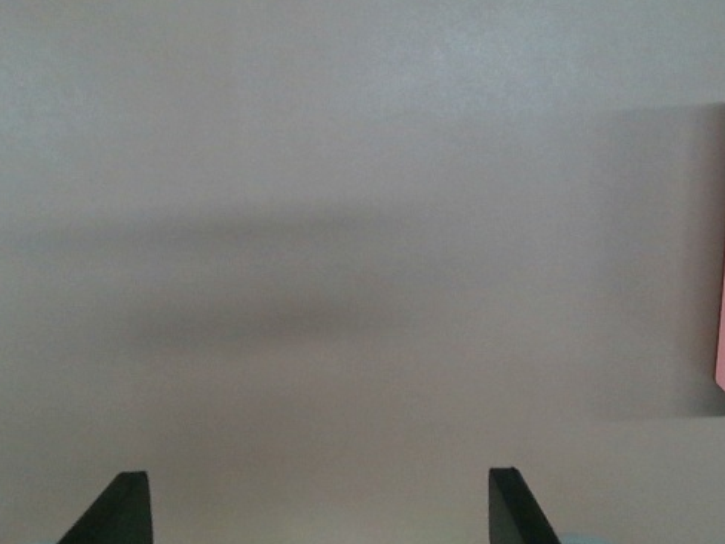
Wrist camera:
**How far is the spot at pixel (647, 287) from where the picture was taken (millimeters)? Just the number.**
602

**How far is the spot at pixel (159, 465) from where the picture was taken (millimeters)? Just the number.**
670

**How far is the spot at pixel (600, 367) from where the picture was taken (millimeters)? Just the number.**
625

